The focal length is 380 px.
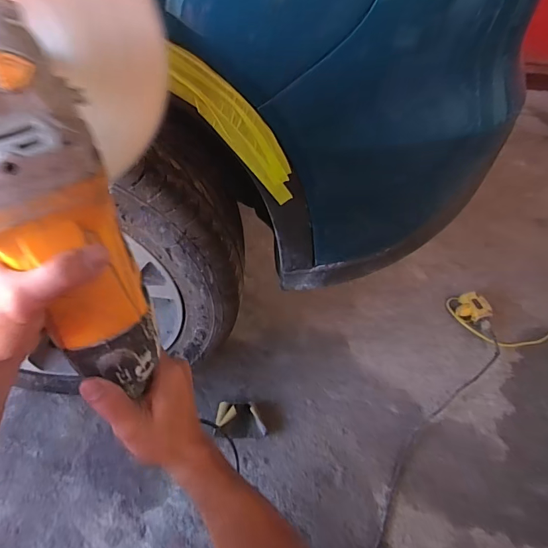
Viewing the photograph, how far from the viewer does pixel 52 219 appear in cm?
21.9

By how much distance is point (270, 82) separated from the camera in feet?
2.43

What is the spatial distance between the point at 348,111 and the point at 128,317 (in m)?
0.58

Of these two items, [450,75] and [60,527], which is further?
[60,527]

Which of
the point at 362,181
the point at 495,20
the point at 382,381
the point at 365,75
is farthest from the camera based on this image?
the point at 382,381

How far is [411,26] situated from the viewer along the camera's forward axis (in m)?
0.56

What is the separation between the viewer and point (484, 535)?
0.84m

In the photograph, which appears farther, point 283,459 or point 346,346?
point 346,346

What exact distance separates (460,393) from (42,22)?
110.7 centimetres

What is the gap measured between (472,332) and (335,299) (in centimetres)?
38.9

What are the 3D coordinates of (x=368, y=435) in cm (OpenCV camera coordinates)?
(20.7, 35.8, 92.9)

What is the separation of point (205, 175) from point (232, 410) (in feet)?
1.77

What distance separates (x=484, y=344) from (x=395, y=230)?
0.64 meters

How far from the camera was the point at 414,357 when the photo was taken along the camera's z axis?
111.3 centimetres

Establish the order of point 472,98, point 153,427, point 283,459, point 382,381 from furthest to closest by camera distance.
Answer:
1. point 382,381
2. point 283,459
3. point 472,98
4. point 153,427

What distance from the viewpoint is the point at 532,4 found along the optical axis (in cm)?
40.8

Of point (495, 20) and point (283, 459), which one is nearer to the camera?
point (495, 20)

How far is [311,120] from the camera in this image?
741 millimetres

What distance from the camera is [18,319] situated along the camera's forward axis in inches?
8.92

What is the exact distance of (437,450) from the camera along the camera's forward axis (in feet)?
3.01

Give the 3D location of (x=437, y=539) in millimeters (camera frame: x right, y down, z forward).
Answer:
(305, 498, 815)

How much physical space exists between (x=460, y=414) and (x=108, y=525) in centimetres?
80.5

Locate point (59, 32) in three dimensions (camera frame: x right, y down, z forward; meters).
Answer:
(-0.164, -0.185, 0.265)
